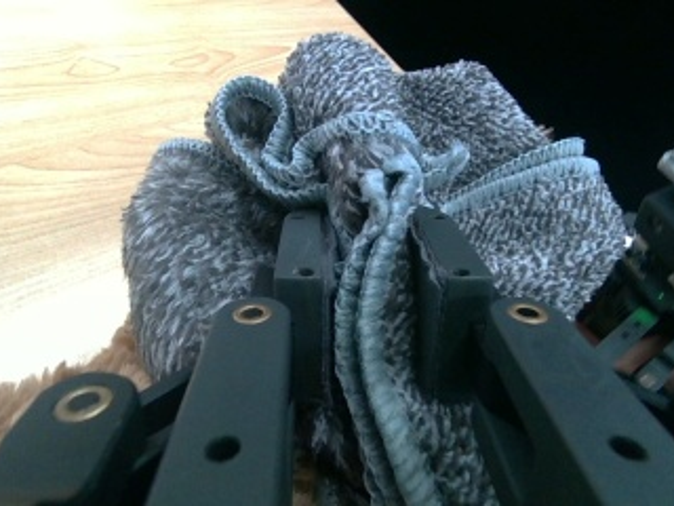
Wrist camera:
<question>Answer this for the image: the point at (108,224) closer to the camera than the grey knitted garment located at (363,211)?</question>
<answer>No</answer>
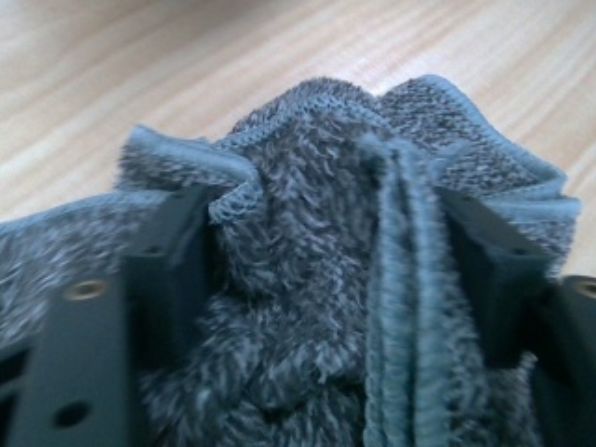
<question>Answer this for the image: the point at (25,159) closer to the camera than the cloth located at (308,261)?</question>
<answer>No</answer>
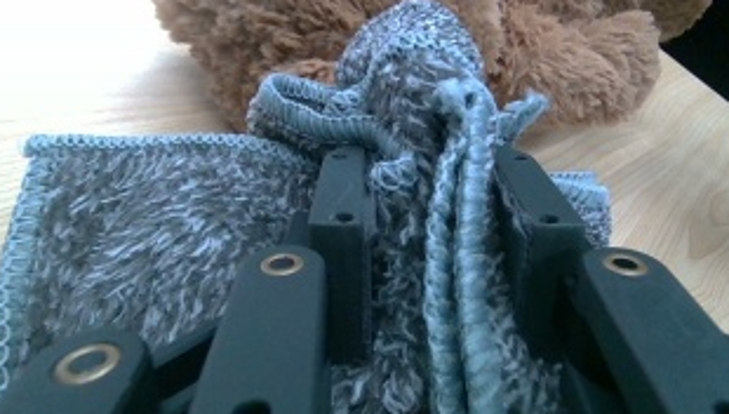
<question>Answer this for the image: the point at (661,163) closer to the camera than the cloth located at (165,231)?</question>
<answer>No</answer>
